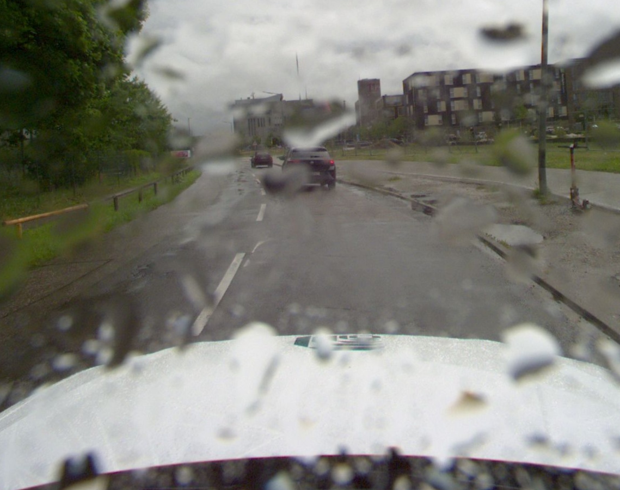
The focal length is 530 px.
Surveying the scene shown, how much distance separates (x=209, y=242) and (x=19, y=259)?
9.37ft

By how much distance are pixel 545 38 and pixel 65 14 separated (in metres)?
11.4

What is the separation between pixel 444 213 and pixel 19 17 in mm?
11260

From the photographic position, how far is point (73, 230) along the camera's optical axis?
10.5 meters

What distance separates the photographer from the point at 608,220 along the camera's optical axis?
8.32 meters

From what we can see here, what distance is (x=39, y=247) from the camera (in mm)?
9288

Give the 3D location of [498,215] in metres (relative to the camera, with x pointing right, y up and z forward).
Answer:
(3.59, 0.56, 10.01)

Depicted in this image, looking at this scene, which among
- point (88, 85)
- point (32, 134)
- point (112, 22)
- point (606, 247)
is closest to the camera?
point (606, 247)

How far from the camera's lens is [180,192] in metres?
21.6

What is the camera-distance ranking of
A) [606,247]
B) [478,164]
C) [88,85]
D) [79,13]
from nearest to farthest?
[606,247] → [79,13] → [88,85] → [478,164]

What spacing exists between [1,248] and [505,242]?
8163 mm

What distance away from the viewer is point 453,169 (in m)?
21.6

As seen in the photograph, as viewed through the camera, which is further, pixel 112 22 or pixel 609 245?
pixel 112 22

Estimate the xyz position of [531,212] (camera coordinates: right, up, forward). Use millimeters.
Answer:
(4210, 622, 9983)

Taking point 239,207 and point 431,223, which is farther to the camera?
point 239,207

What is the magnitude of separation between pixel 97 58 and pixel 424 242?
1094cm

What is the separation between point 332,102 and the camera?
3818 centimetres

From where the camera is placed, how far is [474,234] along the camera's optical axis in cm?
850

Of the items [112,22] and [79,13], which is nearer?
[79,13]

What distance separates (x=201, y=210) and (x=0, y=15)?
673 centimetres

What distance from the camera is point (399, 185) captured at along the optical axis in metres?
18.2

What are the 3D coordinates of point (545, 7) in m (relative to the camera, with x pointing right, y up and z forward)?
(4.79, 4.71, 9.84)

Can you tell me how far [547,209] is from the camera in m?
10.1
